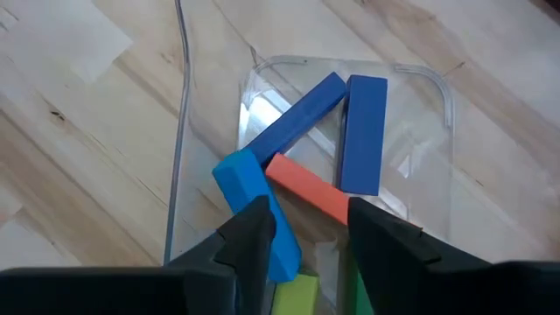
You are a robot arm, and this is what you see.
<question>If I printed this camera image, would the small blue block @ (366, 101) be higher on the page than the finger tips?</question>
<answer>yes</answer>
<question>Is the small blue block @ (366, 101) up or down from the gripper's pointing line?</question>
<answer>up</answer>
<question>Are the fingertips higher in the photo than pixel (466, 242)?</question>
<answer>yes</answer>
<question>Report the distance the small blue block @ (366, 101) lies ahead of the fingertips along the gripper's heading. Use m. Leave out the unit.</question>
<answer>0.083</answer>
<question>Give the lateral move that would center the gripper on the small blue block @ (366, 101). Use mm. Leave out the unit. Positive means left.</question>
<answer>-40</answer>
